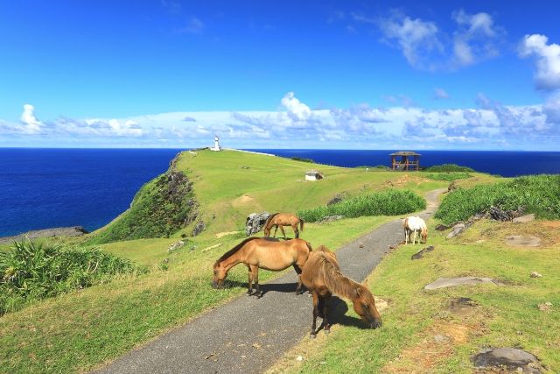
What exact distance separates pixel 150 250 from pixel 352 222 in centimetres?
2333

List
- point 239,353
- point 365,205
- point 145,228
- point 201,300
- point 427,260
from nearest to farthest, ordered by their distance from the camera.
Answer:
point 239,353
point 201,300
point 427,260
point 365,205
point 145,228

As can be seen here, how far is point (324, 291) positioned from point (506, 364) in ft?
16.5

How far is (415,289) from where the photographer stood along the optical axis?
14.4m

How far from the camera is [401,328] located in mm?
10531

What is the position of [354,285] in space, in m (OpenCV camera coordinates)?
(2.19, 2.89, 10.58)

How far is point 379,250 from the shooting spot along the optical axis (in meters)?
23.8

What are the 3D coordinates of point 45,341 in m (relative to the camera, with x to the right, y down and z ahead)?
(-7.50, 4.94, 11.59)

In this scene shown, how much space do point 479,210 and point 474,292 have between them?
20022mm

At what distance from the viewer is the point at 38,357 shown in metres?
10.7

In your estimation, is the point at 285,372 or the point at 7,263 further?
the point at 7,263

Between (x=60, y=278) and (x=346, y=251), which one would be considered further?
(x=346, y=251)

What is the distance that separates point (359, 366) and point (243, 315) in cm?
549

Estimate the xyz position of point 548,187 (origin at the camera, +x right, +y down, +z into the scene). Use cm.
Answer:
(2267, 7, 3058)

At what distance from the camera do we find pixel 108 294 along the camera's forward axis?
15.6m

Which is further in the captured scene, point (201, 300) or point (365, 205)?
point (365, 205)

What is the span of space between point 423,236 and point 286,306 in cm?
1433

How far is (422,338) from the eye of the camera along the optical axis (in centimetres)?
962

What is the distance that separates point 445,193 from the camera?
5219 centimetres

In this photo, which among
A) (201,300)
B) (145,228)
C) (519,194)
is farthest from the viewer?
(145,228)

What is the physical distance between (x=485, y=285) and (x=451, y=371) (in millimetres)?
6520

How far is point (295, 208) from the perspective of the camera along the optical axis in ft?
204

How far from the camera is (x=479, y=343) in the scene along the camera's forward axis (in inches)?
347
